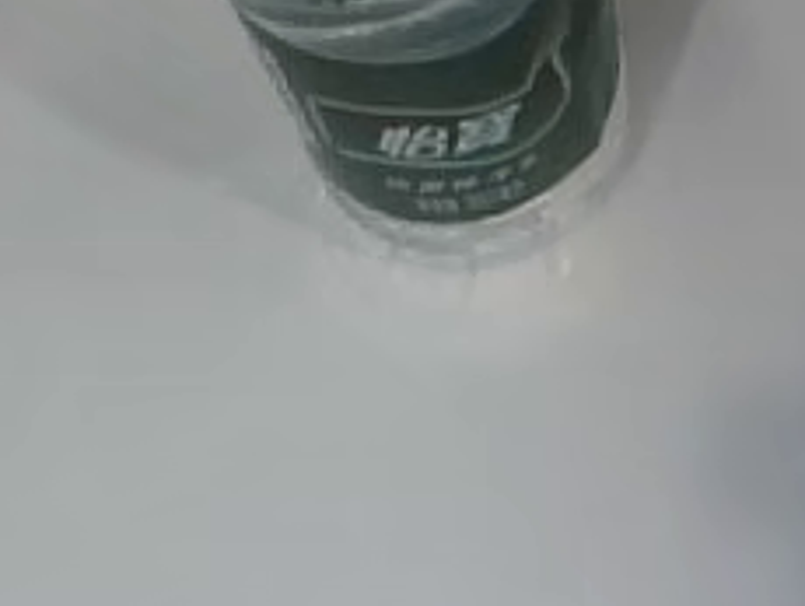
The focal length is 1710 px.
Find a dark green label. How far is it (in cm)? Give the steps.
Position in the image: (460, 138)
Opposite edges: (309, 142), (616, 36)
Apparent size = √((616 − 309)² + (142 − 36)²) = 325 px
Actual size ≈ 5.5 cm
Distance = focal length × actual size / apparent size = 1710 × 5.5 / 325 = 28.9 cm
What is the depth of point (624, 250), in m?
0.332
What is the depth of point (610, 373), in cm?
32.5
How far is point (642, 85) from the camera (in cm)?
34.1
